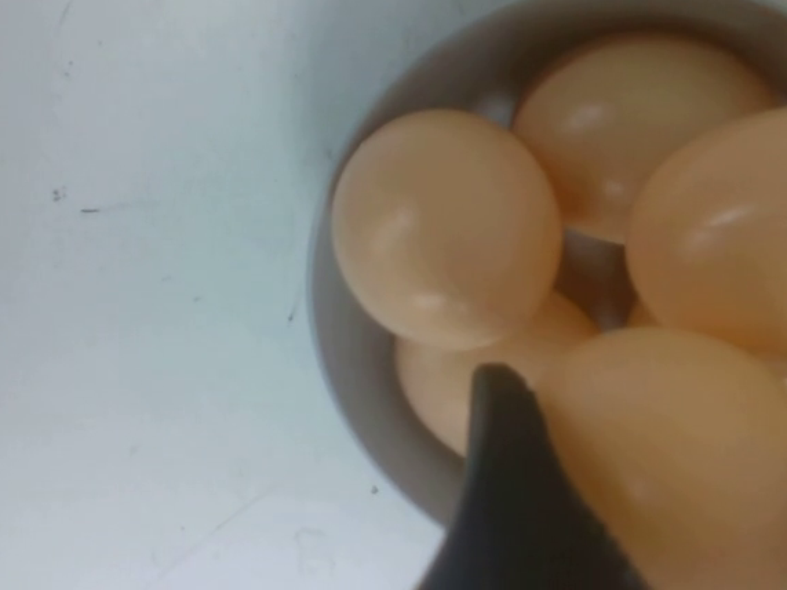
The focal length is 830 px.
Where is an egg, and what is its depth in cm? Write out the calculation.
Position in the image: (626, 99)
Edge pixels: (553, 184), (710, 43)
Apparent span = √((710 − 553)² + (184 − 43)²) = 211 px
Physical span ≈ 3.8 cm
Distance = focal length × physical span / apparent span = 830 × 3.8 / 211 = 14.9 cm
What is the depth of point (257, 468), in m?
0.248
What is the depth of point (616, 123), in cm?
14.9
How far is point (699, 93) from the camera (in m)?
0.146
